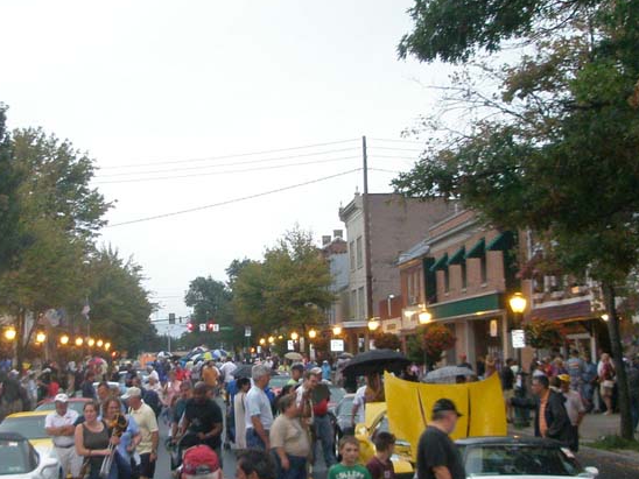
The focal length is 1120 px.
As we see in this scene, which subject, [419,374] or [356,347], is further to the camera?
[356,347]

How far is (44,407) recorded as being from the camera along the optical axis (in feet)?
64.1

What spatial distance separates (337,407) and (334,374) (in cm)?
1893

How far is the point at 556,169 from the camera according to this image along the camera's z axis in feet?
50.0

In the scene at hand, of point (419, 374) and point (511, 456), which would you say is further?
point (419, 374)

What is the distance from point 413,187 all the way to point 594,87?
3421 millimetres

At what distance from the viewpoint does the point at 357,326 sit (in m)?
68.3

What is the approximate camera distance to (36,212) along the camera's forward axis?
44.4 m

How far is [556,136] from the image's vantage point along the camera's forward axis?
52.5ft

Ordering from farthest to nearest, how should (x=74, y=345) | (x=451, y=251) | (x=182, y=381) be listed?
1. (x=74, y=345)
2. (x=451, y=251)
3. (x=182, y=381)

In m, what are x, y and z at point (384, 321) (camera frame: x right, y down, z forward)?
(3.72, 4.73, 65.01)

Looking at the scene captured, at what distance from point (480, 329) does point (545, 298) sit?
953 cm

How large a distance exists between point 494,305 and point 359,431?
92.8 ft

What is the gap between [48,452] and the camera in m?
14.8

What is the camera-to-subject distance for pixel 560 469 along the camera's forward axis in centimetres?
1113

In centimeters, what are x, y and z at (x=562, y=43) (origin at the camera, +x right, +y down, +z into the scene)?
(388, -313, 1860)

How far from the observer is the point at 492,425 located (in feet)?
50.7

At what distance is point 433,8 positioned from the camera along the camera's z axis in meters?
15.9

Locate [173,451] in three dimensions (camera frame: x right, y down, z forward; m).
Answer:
(-1.89, 2.75, 14.27)

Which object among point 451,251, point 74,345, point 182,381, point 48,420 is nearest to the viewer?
point 48,420

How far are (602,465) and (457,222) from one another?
1154 inches

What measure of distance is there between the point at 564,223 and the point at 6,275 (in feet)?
96.2

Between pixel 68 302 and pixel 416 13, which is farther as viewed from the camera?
pixel 68 302
